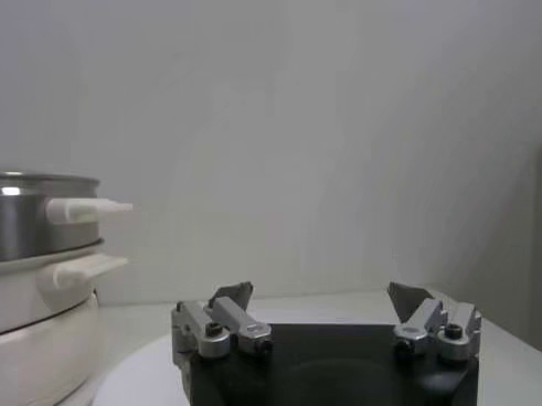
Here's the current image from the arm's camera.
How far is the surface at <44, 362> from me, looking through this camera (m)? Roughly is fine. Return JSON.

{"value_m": 0.34}

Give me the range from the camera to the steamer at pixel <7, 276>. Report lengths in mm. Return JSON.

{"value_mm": 314}

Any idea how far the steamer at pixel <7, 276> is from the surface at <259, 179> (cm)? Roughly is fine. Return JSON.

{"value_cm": 44}

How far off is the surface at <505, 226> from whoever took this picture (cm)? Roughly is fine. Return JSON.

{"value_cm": 68}

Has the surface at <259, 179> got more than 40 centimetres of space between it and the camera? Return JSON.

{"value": true}

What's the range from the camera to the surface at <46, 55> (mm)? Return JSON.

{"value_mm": 701}

